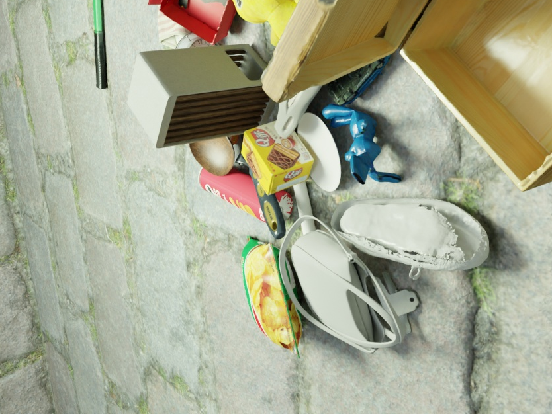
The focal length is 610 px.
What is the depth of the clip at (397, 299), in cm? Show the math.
Edge pixels: (382, 272), (411, 331)
Real span across the view ~ 10.0 cm
Span in the image = sqrt((411 - 382)**2 + (331 - 272)**2) = 66 px
Depth = focal length * real span / span in the image = 610 * 10.0 / 66 = 92.4 cm
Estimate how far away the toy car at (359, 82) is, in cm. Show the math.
Edge pixels: (326, 87), (391, 55)
Real span across the view ~ 10.5 cm
Span in the image = sqrt((391 - 326)**2 + (87 - 55)**2) = 72 px
Depth = focal length * real span / span in the image = 610 * 10.5 / 72 = 89.0 cm
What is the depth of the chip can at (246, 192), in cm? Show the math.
Edge pixels: (199, 173), (291, 213)
Real span across the view ~ 19.4 cm
Span in the image = sqrt((291 - 199)**2 + (213 - 173)**2) = 100 px
Depth = focal length * real span / span in the image = 610 * 19.4 / 100 = 118.3 cm
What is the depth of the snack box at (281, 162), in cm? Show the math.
Edge pixels: (264, 124), (289, 187)
Real span across the view ~ 11.7 cm
Span in the image = sqrt((289 - 264)**2 + (187 - 124)**2) = 68 px
Depth = focal length * real span / span in the image = 610 * 11.7 / 68 = 105.0 cm
